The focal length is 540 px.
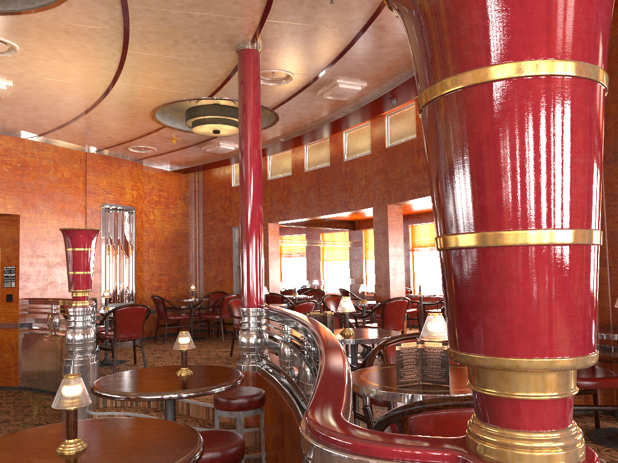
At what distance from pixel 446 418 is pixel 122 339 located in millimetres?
5688

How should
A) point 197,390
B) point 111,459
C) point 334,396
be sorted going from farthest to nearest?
point 197,390
point 111,459
point 334,396

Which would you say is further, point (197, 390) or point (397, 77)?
point (397, 77)

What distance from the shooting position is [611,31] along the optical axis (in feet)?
13.4

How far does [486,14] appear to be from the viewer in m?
0.74

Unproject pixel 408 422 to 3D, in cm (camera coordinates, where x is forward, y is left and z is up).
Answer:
(147, -27, -50)

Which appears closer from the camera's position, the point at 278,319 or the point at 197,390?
the point at 197,390

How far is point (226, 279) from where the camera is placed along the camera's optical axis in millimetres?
10440

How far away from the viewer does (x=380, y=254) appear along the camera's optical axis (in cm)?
751

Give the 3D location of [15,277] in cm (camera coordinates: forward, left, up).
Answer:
(753, 413, -54)

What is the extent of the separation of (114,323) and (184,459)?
16.6 ft

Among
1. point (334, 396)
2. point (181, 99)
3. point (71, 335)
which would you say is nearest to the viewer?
point (334, 396)

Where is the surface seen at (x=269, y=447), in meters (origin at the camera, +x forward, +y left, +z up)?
(4.08, 0.30, -1.59)

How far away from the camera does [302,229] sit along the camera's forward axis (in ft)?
34.7

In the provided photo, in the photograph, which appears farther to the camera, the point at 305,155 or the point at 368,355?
the point at 305,155

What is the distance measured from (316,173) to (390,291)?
2.54m

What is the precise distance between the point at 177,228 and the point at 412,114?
5.40 metres

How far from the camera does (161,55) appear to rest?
5005mm

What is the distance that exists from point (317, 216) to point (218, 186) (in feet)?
9.11

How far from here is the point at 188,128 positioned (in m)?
7.64

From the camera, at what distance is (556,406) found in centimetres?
76

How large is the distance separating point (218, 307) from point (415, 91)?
5433mm

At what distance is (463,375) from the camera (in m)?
2.15
